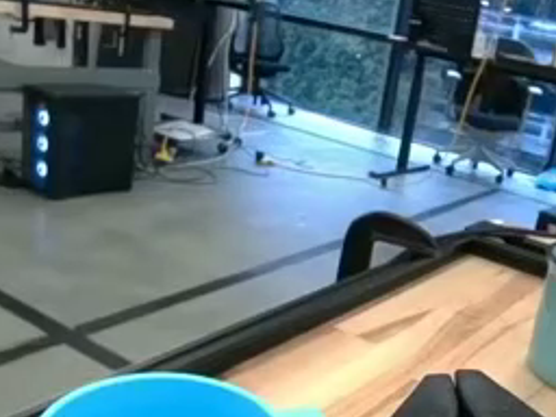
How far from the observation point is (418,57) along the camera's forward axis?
14.779 ft

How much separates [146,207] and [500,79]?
2395 mm

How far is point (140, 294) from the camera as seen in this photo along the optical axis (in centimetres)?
260.8

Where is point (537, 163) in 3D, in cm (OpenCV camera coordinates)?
(176.7, -31.0, 464.4)

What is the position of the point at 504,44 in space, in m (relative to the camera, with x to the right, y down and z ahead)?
(1.373, -0.991, 4.203)

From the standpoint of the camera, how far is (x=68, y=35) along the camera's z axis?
12.535 feet

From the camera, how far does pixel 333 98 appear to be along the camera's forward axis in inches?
215.65

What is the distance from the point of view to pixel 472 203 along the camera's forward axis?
4.388m

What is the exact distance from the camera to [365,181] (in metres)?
4.642

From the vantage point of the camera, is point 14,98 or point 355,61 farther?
point 355,61

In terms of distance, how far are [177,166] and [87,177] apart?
0.839 m

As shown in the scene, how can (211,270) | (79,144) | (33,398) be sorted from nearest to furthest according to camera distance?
(33,398) < (211,270) < (79,144)

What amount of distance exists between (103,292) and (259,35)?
140.56 inches

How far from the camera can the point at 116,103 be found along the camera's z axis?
3643mm

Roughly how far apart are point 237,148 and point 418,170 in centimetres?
127.5

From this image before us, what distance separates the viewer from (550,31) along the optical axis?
4.503 meters

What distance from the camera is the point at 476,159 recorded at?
16.044ft

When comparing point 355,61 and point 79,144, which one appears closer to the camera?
point 79,144

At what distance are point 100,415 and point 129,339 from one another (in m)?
2.056

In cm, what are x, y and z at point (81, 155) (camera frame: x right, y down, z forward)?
(-92.3, -24.4, 359.2)

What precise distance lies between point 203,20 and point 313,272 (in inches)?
83.84

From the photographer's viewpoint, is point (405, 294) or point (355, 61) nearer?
point (405, 294)

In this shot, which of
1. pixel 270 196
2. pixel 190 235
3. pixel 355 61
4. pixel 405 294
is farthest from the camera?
pixel 355 61
